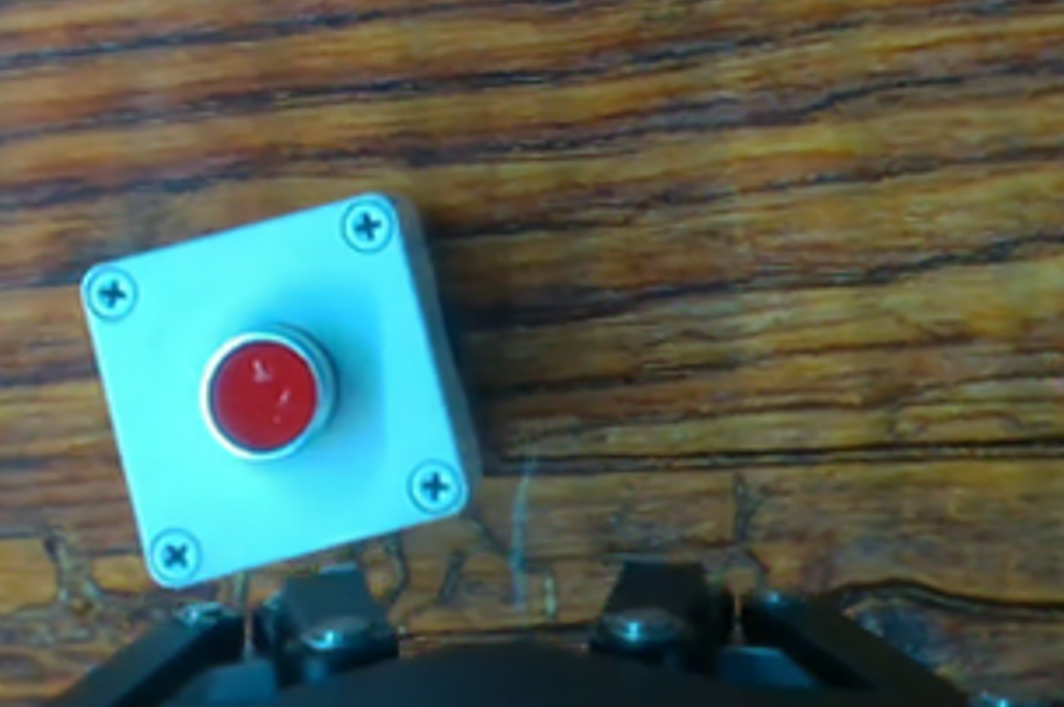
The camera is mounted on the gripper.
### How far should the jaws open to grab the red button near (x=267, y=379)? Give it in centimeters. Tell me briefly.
The width across the red button near (x=267, y=379) works out to 2.5 cm.

